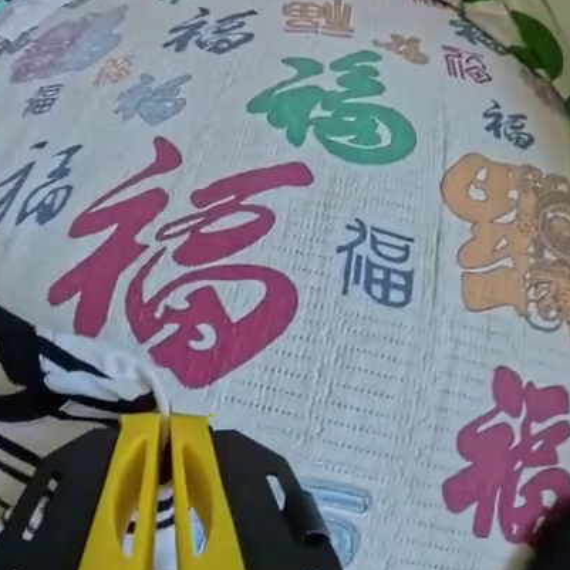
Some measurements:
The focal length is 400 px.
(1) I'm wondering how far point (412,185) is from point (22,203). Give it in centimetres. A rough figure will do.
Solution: Around 32 centimetres.
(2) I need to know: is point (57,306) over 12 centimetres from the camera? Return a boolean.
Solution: True
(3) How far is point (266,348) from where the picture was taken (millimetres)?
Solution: Around 248 millimetres.
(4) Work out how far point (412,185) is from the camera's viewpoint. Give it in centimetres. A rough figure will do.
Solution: Around 31 centimetres.
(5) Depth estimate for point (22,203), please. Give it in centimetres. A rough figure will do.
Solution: Around 32 centimetres.
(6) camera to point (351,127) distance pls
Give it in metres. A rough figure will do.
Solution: Around 0.33 metres.
